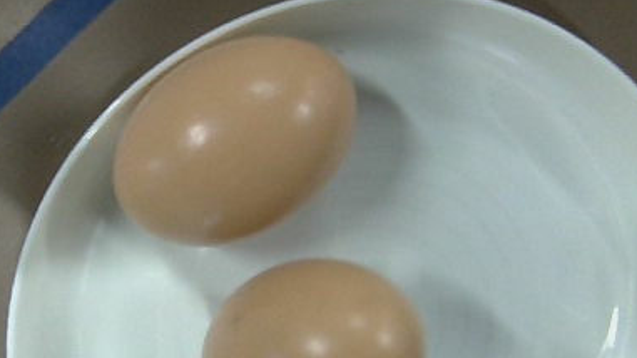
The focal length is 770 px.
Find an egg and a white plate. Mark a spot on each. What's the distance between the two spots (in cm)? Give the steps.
Egg: at (241, 132), depth: about 16.0 cm
White plate: at (515, 183), depth: about 20.5 cm
Gap in the image plane: about 7.2 cm
Depth gap = 20.5 - 16.0 = 4.5 cm
Total distance = sqrt(gap in the image plane^2 + depth gap^2) = sqrt(7.2^2 + 4.5^2) = 8.5 cm
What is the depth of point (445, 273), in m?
0.210
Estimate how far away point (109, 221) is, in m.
0.193
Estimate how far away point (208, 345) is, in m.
0.186
